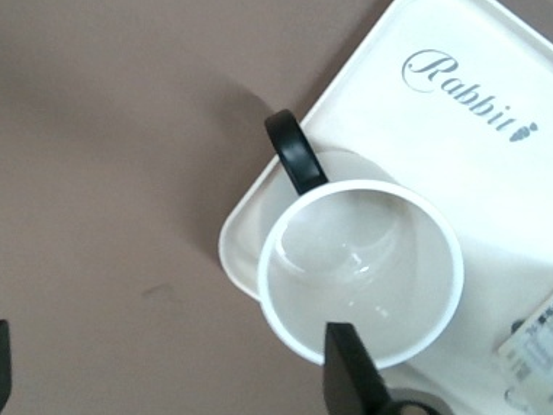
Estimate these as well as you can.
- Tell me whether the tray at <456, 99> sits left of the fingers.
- No.
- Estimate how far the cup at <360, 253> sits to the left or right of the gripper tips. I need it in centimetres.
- Right: 10.5 centimetres.
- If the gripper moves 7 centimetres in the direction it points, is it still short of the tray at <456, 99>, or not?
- Yes.
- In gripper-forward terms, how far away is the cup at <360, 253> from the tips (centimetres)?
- 17.3 centimetres.
